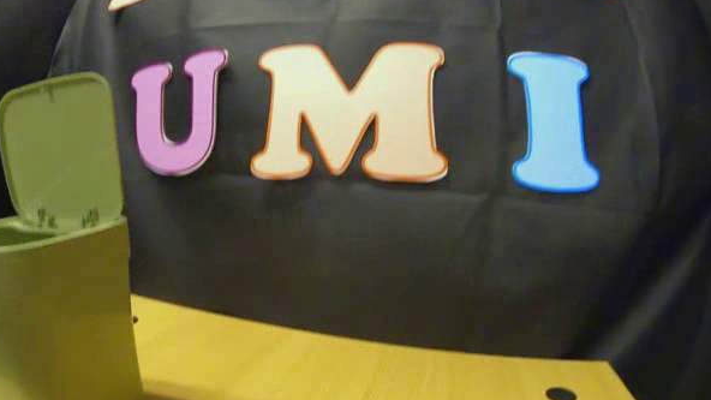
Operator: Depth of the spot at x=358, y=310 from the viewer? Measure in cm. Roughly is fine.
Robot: 68 centimeters, roughly.
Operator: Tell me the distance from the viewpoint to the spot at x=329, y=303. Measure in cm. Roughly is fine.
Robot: 69 centimeters or so.
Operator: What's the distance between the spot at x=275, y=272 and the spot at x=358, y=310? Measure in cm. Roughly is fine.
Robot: roughly 18 centimeters
